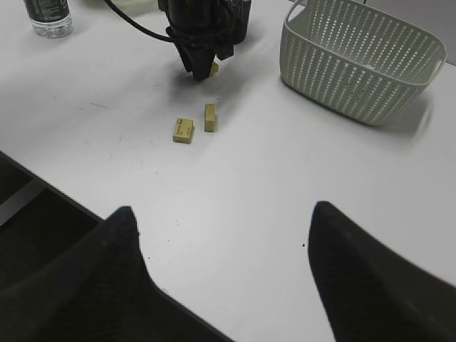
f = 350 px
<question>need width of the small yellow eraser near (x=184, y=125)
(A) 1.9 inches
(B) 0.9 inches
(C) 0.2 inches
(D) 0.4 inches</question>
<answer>(B)</answer>
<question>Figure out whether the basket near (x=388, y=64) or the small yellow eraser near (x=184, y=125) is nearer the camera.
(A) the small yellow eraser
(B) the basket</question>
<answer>(A)</answer>
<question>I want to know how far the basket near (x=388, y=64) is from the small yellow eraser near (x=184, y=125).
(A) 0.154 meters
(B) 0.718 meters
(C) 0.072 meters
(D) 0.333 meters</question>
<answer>(D)</answer>
